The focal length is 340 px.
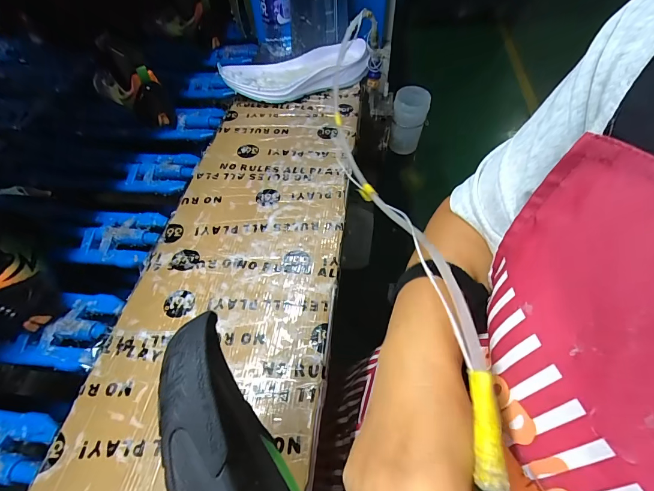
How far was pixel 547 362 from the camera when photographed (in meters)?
0.169

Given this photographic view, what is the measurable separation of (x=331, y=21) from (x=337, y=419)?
68.6 centimetres

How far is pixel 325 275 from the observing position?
401 mm

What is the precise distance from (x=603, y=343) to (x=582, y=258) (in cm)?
4.1

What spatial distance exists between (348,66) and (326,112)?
0.113 meters

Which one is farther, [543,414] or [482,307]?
[482,307]

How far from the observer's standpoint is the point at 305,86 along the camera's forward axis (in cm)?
62.7

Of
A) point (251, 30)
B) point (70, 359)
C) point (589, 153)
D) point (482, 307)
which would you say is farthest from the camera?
point (251, 30)

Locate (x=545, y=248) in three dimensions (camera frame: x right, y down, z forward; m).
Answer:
(0.122, 0.002, 0.190)

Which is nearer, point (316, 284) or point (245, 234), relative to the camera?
point (316, 284)

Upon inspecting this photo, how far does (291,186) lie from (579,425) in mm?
412

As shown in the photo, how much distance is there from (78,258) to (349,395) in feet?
1.418

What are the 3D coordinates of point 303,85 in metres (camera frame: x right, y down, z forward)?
(-0.044, -0.294, 0.624)

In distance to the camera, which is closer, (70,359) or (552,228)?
(552,228)

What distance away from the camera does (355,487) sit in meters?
0.172

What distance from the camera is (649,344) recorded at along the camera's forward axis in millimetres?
136

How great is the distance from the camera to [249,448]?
0.229 m

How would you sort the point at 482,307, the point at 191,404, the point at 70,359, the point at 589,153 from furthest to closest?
the point at 70,359 > the point at 482,307 > the point at 589,153 > the point at 191,404

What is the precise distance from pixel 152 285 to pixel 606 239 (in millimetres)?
417

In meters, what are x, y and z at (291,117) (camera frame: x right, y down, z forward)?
(-0.062, -0.226, 0.599)

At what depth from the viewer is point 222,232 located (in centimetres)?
44.5

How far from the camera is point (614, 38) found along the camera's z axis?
188 mm

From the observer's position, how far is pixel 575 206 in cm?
18.4
